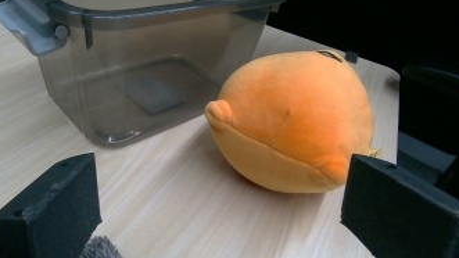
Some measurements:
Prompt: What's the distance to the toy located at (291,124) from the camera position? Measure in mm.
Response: The distance from the camera to the toy located at (291,124) is 207mm.

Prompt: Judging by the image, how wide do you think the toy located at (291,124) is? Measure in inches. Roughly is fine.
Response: To fit around the toy located at (291,124), the fingers should spread 5in.

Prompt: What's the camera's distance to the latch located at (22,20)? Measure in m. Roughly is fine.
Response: The range from the camera to the latch located at (22,20) is 0.20m.

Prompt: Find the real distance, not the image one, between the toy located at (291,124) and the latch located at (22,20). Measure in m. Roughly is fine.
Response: The distance from the toy located at (291,124) to the latch located at (22,20) is 0.19m.

